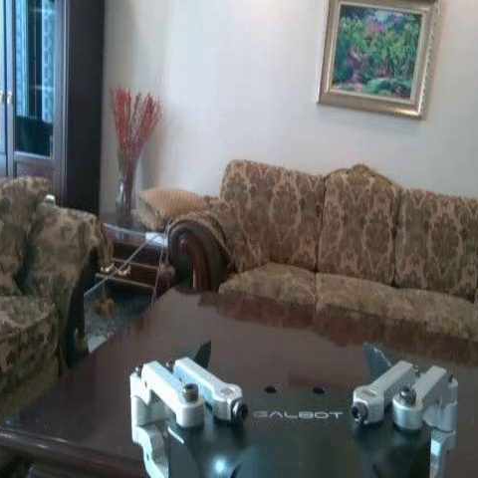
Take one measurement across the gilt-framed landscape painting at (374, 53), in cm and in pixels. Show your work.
Real span ≈ 79.0 cm
Edge pixels: (325, 48), (431, 59)
Apparent span = √((431 - 325)² + (59 - 48)²) = 107 px
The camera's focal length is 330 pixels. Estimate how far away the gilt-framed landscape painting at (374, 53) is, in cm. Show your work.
Distance from the camera = focal length × real span / apparent span = 330 × 79.0 / 107 = 243.6 cm
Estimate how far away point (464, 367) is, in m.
1.06
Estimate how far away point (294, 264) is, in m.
2.28
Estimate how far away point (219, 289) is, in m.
1.79
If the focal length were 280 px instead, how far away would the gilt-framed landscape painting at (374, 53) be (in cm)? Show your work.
Distance from the camera = focal length × real span / apparent span = 280 × 79.0 / 107 = 206.7 cm
